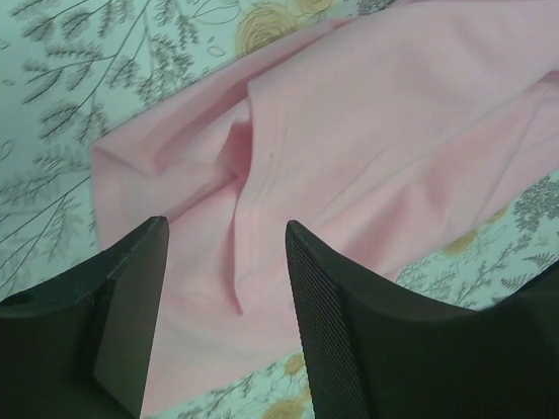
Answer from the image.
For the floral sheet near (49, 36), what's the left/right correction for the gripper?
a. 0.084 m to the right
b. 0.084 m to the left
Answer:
b
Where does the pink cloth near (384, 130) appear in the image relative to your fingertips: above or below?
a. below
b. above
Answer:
b
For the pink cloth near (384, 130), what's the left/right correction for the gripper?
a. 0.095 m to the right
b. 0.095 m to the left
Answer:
a
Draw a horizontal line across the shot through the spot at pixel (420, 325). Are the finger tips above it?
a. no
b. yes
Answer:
b
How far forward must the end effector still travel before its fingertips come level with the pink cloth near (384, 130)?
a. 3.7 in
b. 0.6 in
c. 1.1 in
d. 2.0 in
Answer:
a
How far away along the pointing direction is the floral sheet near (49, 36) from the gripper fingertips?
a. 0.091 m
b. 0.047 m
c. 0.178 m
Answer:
a
